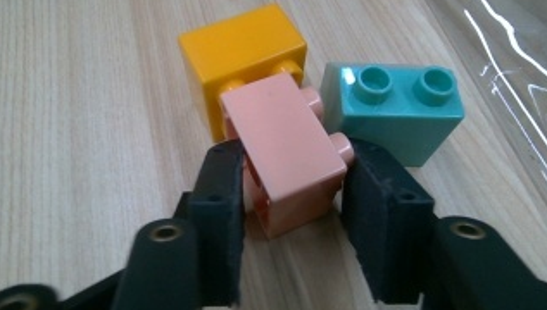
The range from the camera to the pink brick near 287,150 is 7.8cm.
The point at 356,116 is at a depth of 8.7cm.
From the point at 7,18 to the pink brick near 287,150 it is 14.2cm.
